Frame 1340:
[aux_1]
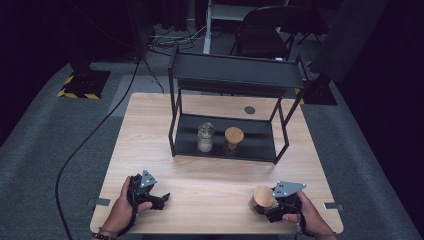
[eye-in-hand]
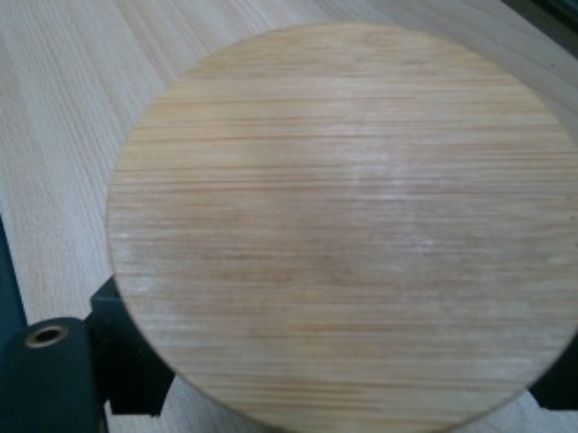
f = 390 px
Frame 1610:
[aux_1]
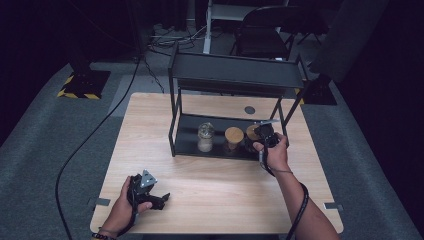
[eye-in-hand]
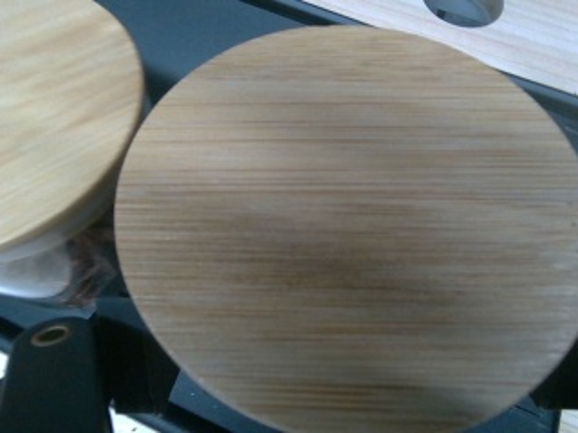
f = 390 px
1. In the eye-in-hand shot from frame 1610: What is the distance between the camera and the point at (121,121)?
8 centimetres.
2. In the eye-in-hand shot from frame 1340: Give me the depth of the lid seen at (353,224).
6 centimetres.
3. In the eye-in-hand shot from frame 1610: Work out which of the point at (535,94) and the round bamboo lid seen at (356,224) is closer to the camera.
The round bamboo lid seen at (356,224).
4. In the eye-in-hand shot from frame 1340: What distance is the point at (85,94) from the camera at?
19 centimetres.
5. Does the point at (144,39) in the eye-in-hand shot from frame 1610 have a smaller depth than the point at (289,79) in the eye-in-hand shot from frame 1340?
No.
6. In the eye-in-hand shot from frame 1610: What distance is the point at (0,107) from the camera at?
8 centimetres.
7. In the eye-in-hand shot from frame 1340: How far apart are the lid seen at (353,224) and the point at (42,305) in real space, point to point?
13 centimetres.
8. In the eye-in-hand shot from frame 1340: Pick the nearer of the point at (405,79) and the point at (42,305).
The point at (405,79).
